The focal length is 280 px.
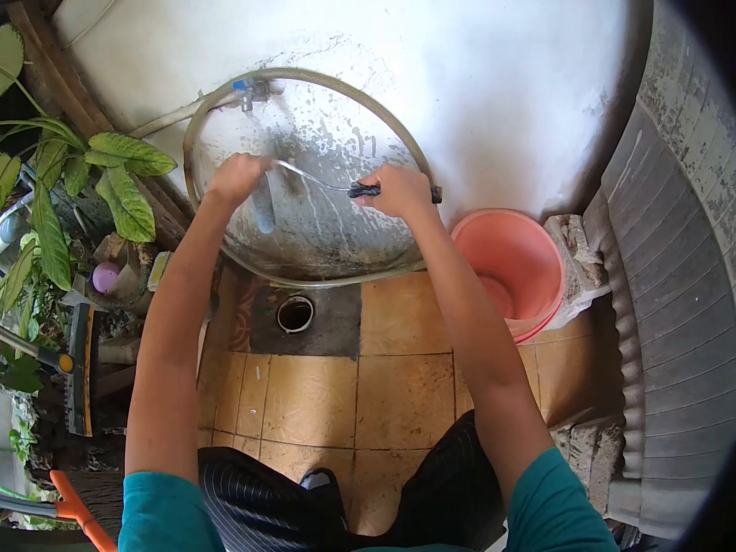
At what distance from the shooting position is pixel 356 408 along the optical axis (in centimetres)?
66.3

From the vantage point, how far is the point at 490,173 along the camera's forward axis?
0.530 m

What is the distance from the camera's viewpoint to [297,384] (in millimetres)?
710

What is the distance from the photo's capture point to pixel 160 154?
0.357 meters

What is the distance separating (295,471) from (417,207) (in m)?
0.671

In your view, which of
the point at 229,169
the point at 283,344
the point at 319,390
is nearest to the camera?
the point at 229,169

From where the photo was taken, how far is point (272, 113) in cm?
41.6

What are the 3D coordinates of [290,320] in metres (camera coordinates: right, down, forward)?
(-0.239, 0.139, 0.850)

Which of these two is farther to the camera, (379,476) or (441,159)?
(379,476)

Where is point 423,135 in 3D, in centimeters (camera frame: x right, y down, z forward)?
(10.5, -25.1, 45.8)

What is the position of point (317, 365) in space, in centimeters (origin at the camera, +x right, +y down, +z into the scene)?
(-13.3, 24.3, 73.4)

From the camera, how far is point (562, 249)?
0.535 metres

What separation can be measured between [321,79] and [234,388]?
788 millimetres

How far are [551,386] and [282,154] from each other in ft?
2.893

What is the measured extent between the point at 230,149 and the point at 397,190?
1.184 feet

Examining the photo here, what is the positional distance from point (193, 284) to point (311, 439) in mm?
554

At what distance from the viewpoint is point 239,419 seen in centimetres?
65.8

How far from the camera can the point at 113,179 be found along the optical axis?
1.029 feet

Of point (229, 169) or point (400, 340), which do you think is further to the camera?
point (400, 340)

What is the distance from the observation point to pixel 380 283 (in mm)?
833

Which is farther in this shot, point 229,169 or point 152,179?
point 152,179

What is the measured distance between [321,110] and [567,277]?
0.615 meters

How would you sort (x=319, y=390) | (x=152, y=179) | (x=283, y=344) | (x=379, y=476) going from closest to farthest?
(x=152, y=179) → (x=379, y=476) → (x=319, y=390) → (x=283, y=344)
